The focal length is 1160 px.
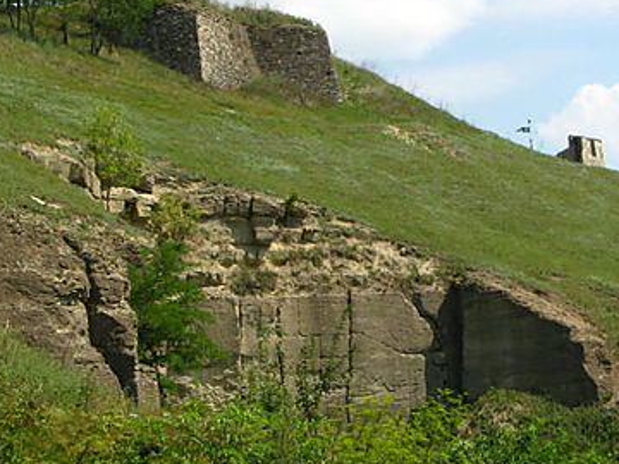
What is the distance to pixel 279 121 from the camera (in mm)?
48395

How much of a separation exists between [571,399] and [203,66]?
31717mm

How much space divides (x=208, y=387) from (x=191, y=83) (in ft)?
102

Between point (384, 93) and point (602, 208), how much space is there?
15994 mm

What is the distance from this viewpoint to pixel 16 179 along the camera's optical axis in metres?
23.9

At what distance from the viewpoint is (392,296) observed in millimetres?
28941

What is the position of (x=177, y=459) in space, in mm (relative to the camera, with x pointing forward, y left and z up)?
(7627, 840, -1470)

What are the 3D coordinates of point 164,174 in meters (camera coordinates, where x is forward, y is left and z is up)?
(31.12, 3.82, 1.54)

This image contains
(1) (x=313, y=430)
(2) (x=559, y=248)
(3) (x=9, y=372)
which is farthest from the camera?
(2) (x=559, y=248)

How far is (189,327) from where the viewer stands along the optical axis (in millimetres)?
23578

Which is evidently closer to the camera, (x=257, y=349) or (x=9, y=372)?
(x=9, y=372)

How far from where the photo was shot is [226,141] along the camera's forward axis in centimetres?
4095

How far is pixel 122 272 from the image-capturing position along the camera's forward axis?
21698 mm

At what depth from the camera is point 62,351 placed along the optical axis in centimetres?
1905

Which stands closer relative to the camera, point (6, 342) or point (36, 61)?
point (6, 342)

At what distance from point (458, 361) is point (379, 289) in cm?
270

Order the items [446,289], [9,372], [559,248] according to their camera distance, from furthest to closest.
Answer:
[559,248], [446,289], [9,372]

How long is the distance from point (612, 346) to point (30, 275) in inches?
584

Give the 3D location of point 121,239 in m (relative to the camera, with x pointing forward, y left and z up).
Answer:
(23.14, 3.67, -0.14)

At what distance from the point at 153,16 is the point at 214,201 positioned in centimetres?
2788

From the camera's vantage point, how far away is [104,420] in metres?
9.11

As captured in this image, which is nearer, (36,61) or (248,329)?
(248,329)

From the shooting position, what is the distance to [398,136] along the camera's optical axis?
50994 mm
